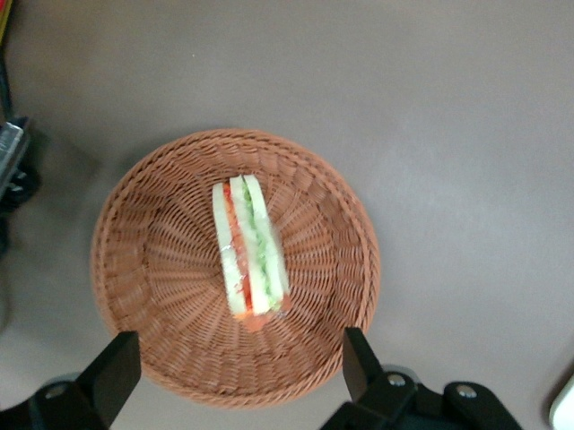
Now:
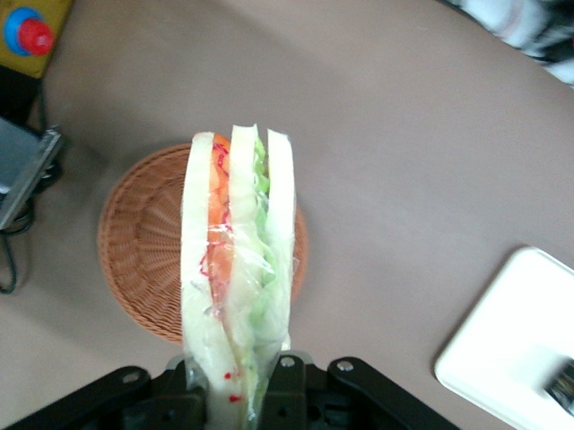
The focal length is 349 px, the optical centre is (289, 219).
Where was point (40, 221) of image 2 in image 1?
[17, 248]
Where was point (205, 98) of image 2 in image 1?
[225, 69]
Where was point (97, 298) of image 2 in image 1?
[98, 343]
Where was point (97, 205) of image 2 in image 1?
[89, 223]
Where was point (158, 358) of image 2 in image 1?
[181, 416]
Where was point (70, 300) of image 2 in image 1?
[63, 347]
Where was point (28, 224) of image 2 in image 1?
[3, 251]
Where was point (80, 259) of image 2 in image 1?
[72, 294]
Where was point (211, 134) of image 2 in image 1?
moved
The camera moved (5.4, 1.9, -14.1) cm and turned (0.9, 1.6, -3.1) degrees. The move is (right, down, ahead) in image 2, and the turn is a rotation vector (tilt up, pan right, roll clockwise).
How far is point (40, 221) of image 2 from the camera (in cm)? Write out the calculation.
In image 1: (17, 248)
Lens distortion: small
Corrected for the turn = (17, 248) rotated by (-0.9, -1.6, 3.1) degrees = (-1, 239)
Shift in x = -1 − 40 = -41 px
Pixels from centre = -1 − 289 = -290 px
Depth = (focal length × move right − pixels from centre × move ahead) / shift = (349 × 5.4 − (-290) × (-14.1)) / (-41) = (1884.6 − 4089) / (-41) = -2204.4 / (-41) = 53.8 cm
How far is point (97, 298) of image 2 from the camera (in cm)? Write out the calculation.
In image 1: (98, 343)
Lens distortion: small
Corrected for the turn = (98, 343) rotated by (-0.9, -1.6, 3.1) degrees = (77, 340)
Shift in y = 340 − 298 = 42 px
Pixels from centre = 340 − 219 = 121 px
Depth = (focal length × move down − pixels from centre × move ahead) / shift = (349 × 1.9 − 121 × (-14.1)) / 42 = (663.1 − (-1706.1)) / 42 = 2369.2 / 42 = 56.4 cm
